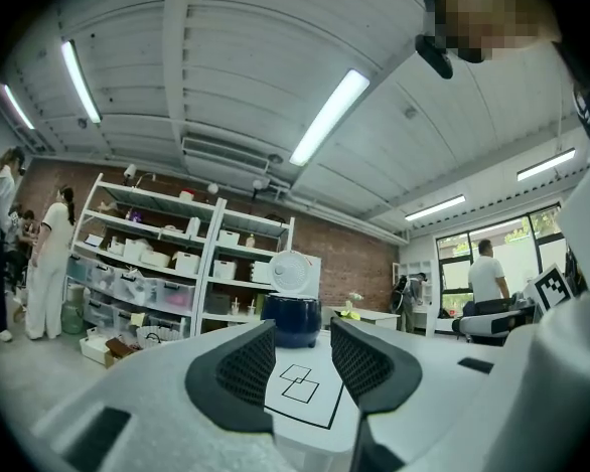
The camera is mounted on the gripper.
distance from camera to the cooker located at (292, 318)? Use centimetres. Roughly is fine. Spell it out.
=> fifty-five centimetres
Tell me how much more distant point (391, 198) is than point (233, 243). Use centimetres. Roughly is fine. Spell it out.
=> ninety-five centimetres
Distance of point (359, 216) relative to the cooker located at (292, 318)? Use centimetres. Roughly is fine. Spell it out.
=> three hundred fifty-two centimetres
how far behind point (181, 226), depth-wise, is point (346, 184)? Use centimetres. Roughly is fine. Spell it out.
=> fifty-three centimetres
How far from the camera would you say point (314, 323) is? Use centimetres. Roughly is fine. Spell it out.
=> fifty-eight centimetres
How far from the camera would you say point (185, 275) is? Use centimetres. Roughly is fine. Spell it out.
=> one hundred forty-five centimetres
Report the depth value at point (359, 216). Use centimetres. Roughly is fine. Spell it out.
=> three hundred fifty-seven centimetres
